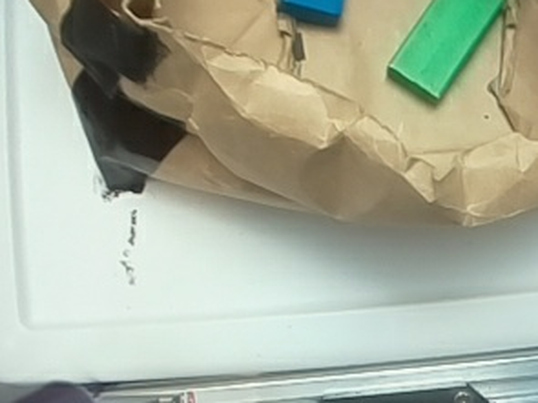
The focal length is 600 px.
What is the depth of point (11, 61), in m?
0.294
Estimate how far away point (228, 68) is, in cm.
18.4
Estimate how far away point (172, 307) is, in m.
0.284
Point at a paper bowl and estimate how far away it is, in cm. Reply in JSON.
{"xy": [316, 135], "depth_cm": 18.3}
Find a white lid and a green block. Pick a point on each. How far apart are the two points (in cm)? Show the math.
White lid: at (369, 263), depth ≈ 28.3 cm
Green block: at (451, 33), depth ≈ 28.7 cm
Gap in the image plane ≈ 11.7 cm
Depth gap = 28.7 − 28.3 = 0.4 cm
Total distance = √(gap in the image plane² + depth gap²) = √(11.7² + 0.4²) = 11.7 cm
